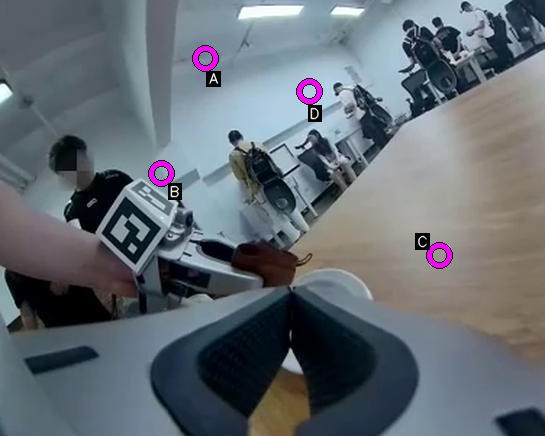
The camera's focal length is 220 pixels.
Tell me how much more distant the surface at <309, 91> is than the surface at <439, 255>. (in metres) 3.52 meters
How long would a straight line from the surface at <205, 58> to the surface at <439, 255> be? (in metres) 3.76 meters
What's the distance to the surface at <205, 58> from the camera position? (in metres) 2.76 meters
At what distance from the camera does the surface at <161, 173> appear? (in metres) 2.67 meters
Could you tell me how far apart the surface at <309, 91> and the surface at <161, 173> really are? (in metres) 3.04 meters
